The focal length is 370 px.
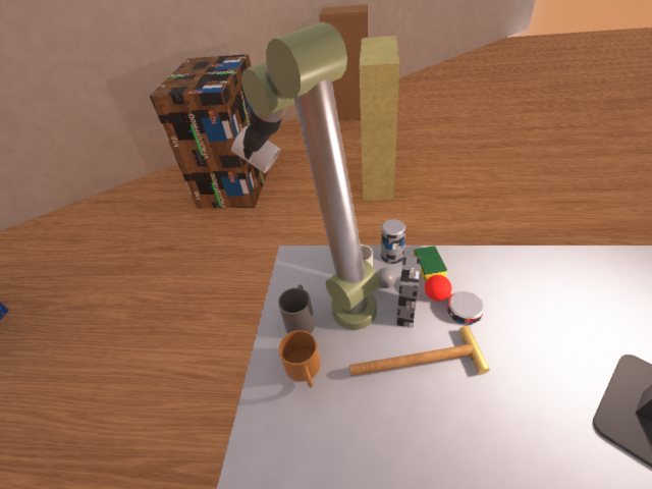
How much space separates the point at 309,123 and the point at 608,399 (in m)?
0.809

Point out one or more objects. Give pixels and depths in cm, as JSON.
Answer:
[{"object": "can", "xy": [392, 240], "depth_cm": 102.3}, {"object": "hammer", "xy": [428, 357], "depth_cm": 84.7}, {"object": "mug", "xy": [300, 351], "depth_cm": 90.9}]

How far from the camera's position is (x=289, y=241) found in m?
2.221

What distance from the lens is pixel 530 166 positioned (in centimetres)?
254.5

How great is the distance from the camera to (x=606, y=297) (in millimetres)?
944

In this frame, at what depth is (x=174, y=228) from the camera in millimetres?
2410

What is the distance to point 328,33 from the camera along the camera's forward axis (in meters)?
0.578

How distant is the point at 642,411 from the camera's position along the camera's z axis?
2.376 ft

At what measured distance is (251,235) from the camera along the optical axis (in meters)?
2.292

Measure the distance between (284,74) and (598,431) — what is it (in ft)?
2.879

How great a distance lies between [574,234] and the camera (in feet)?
6.740

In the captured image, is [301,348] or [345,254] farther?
[301,348]

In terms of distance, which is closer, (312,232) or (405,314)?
(405,314)

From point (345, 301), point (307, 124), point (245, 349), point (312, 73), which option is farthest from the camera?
point (245, 349)

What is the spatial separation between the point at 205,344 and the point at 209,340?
2.6 cm

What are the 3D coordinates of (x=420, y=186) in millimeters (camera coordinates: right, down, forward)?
(630, -385, 2492)

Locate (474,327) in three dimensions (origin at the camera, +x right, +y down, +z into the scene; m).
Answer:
(0.365, 0.204, 0.918)

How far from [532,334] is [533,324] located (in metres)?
0.031
